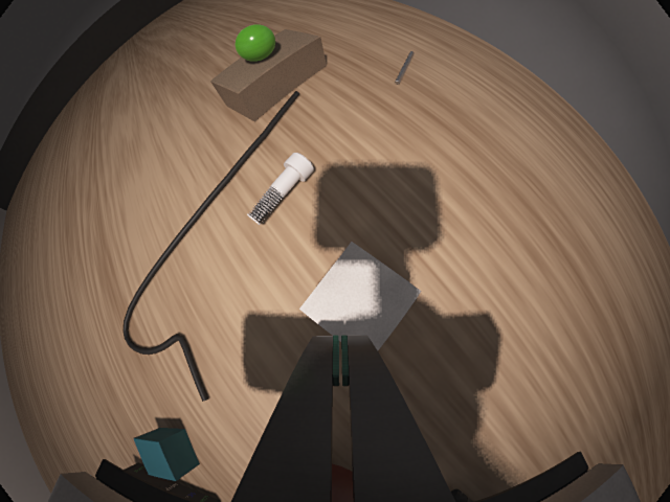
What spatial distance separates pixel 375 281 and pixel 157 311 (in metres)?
0.140

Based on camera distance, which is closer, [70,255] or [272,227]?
[272,227]

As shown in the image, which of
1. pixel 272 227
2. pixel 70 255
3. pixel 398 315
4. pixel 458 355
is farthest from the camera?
pixel 70 255

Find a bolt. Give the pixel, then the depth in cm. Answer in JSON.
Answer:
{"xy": [282, 185], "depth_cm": 12.9}

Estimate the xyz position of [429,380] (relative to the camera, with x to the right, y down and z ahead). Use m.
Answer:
(0.046, 0.063, 0.107)

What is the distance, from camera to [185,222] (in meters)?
0.147

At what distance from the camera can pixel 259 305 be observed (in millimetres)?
127

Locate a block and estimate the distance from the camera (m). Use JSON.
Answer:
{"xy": [360, 297], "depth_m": 0.090}

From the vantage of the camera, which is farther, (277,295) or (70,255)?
(70,255)

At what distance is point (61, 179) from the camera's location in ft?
0.697

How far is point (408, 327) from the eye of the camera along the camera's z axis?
0.376ft

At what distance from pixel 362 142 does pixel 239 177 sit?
0.080 m

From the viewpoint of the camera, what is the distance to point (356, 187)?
136mm

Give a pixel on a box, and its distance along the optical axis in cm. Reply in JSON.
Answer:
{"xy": [270, 74], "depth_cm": 13.8}

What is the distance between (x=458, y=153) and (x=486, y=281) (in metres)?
0.078

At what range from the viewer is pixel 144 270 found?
0.143m

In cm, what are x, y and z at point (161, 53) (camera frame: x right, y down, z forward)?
(-27.0, -30.8, 24.4)

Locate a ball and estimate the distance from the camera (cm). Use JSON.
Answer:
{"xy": [254, 43], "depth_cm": 11.7}

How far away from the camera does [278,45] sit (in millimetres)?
141

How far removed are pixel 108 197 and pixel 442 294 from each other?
28.5cm

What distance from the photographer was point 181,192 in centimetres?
15.4
